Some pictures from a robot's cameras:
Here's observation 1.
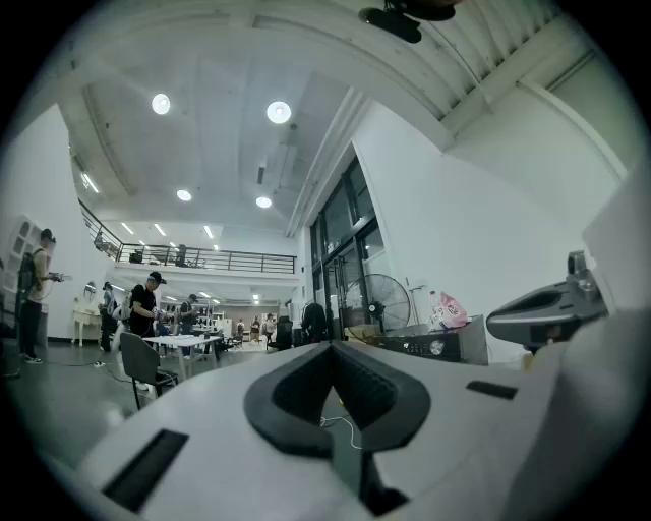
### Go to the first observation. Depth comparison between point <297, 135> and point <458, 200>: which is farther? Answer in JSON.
{"result": "point <297, 135>"}

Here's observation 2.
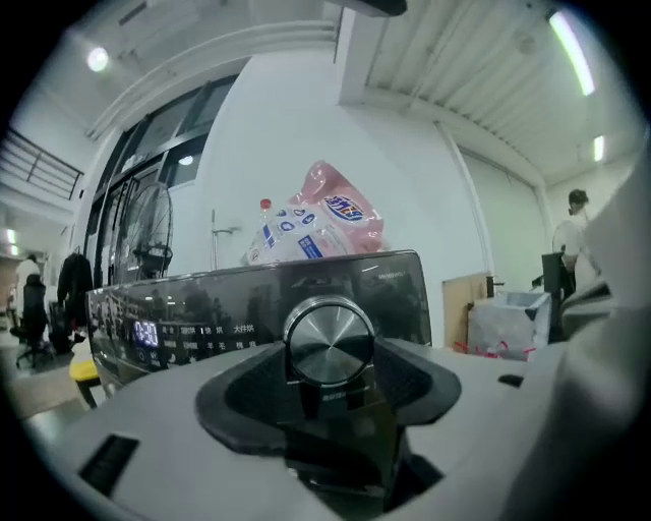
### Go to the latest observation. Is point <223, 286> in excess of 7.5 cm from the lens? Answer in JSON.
{"result": true}

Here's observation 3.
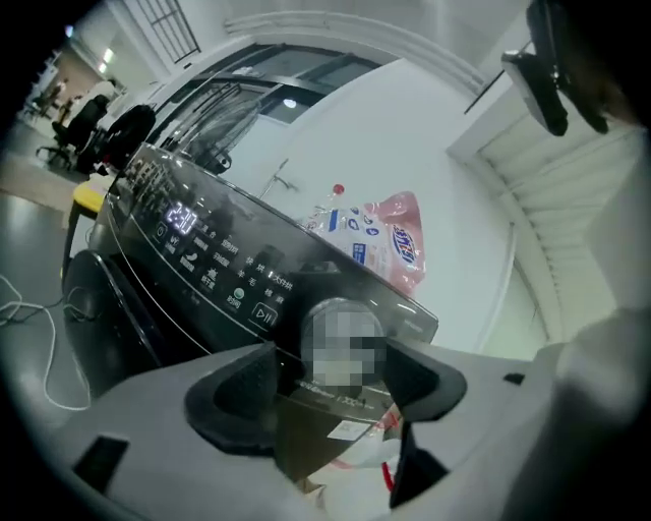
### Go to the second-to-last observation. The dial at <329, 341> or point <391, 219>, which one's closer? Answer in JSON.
{"result": "dial at <329, 341>"}

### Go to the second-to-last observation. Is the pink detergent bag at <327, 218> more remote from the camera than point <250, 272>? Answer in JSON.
{"result": true}

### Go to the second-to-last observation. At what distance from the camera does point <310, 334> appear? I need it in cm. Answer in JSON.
{"result_cm": 9}

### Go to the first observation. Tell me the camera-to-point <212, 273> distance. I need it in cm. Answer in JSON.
{"result_cm": 431}

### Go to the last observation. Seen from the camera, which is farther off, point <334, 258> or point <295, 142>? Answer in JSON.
{"result": "point <295, 142>"}

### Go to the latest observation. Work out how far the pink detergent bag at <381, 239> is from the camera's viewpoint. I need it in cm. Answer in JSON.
{"result_cm": 23}

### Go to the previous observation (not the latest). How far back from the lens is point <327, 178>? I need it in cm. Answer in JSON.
{"result_cm": 24}

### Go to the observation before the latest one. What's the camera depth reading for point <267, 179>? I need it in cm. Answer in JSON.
{"result_cm": 88}

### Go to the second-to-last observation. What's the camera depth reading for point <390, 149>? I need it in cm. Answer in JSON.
{"result_cm": 100}

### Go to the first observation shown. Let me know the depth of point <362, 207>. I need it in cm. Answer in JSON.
{"result_cm": 308}

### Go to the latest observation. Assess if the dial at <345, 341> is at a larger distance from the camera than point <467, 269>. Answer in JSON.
{"result": false}

